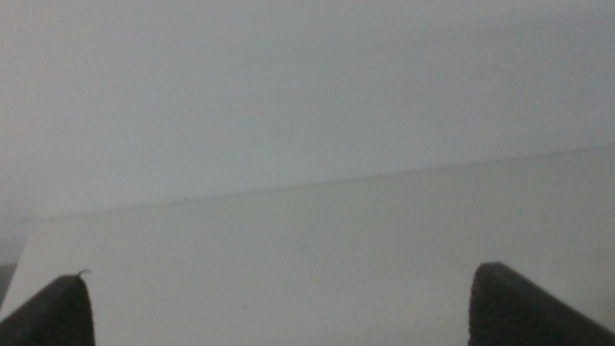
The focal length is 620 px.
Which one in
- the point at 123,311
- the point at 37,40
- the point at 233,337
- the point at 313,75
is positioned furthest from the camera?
the point at 313,75

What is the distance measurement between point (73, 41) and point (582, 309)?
51.0 centimetres

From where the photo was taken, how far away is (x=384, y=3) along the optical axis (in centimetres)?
61.8

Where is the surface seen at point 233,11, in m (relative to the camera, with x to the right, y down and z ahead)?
(-0.073, -0.158, 0.597)

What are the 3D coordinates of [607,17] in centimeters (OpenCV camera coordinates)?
(31.2, -16.3, 66.6)

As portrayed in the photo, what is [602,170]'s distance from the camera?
683 millimetres

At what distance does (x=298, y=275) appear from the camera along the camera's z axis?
1.872 feet

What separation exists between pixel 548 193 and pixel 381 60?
0.218 meters

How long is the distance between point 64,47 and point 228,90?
0.167 meters

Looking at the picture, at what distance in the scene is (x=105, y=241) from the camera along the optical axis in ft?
2.084

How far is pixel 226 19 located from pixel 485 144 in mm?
328

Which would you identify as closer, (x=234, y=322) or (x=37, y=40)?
(x=234, y=322)

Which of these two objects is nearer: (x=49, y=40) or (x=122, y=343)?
(x=122, y=343)

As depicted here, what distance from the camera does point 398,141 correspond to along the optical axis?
0.700 meters

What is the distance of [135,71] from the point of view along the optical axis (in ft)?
2.008

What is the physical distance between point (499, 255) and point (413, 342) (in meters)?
0.136

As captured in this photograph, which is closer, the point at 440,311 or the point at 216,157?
the point at 440,311

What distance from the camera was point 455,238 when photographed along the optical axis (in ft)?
1.970

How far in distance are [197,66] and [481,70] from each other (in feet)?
0.989

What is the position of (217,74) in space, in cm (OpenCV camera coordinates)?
(-9.2, -10.1, 62.7)

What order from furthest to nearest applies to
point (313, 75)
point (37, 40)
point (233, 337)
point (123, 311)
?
1. point (313, 75)
2. point (37, 40)
3. point (123, 311)
4. point (233, 337)

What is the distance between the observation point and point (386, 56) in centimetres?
64.7

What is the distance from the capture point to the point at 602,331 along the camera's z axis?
9.3 cm
